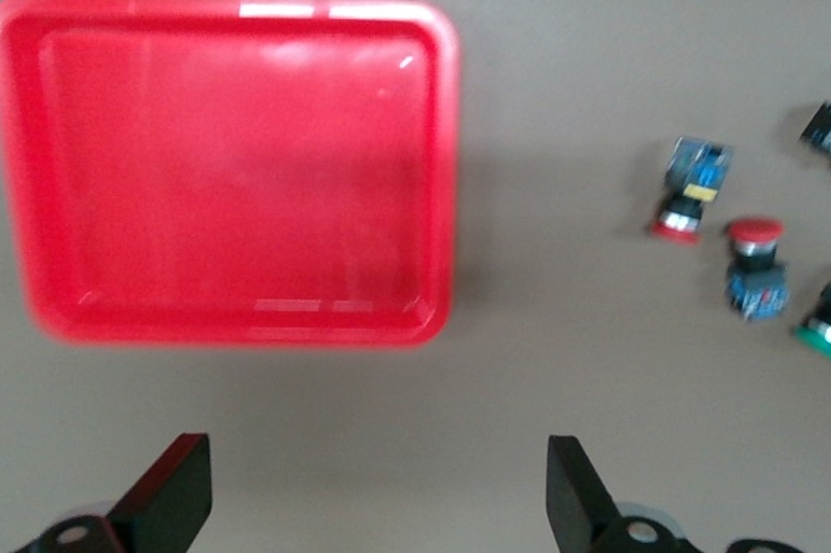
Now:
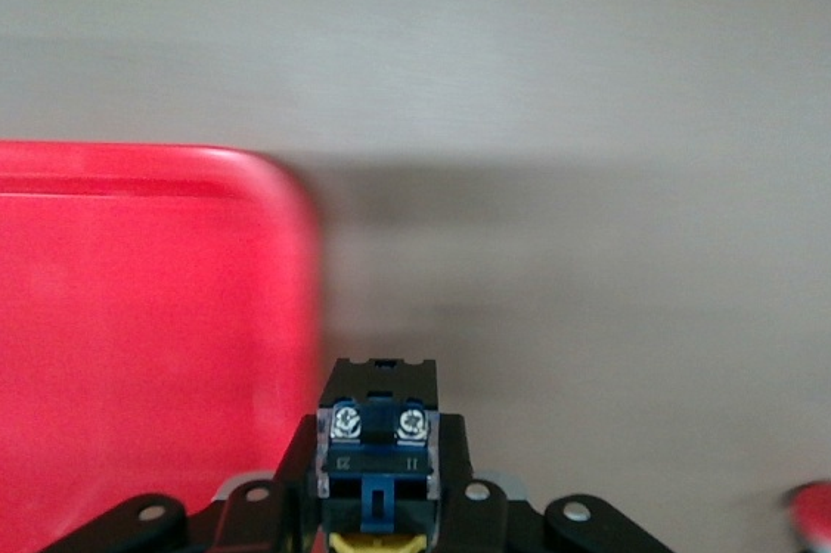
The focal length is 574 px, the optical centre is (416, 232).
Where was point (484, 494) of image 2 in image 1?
on the gripper
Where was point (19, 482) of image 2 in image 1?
[267, 222]
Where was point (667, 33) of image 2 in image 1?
out of view
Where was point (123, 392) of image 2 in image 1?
[333, 163]
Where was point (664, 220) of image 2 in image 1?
[657, 53]
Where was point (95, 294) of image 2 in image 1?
[319, 100]
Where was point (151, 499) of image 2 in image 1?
on the gripper
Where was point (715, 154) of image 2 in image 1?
[687, 12]
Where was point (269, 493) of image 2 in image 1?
on the gripper
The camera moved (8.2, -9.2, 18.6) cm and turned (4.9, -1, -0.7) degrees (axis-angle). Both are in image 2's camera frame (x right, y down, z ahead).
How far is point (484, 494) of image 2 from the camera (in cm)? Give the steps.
Same point in image 1: it moves with the camera, so can't triangulate
Depth by eye: about 11.7 cm
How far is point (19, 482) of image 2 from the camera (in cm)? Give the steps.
Same point in image 1: (267, 222)
Lens distortion: small
With the camera's turn undone = (267, 222) rotated by (-4.9, 1, 0.7) degrees = (277, 269)
Parallax in x = 277 - 19 = 258 px
Pixels from centre = 277 - 416 = -139 px
Depth = (focal length * move right - pixels from centre * move ahead) / parallax = (574 * 8.2 - (-139) * 18.6) / 258 = (4706.8 - (-2585.4)) / 258 = 7292.2 / 258 = 28.3 cm
